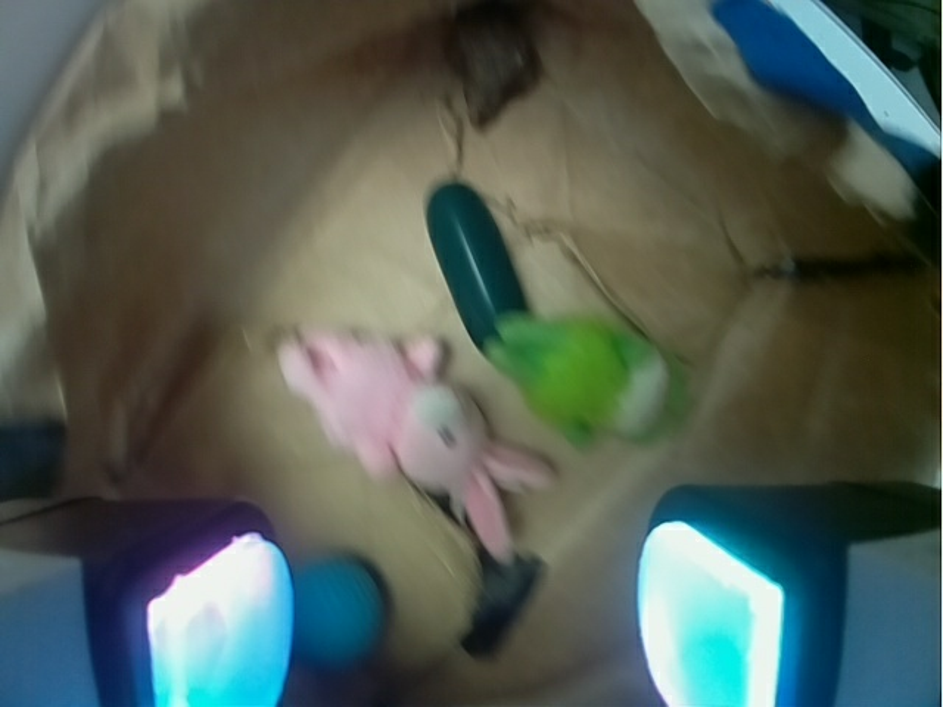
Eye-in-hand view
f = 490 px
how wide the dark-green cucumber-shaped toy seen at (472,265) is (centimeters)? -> 2.6cm
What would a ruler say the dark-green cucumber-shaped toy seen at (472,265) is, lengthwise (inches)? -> 2.2in
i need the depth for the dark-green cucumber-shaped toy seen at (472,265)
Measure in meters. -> 0.179m
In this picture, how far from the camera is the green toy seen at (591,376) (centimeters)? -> 16.7cm
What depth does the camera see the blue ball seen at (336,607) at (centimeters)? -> 17.7cm
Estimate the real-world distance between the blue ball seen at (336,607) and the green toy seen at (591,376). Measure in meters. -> 0.125m
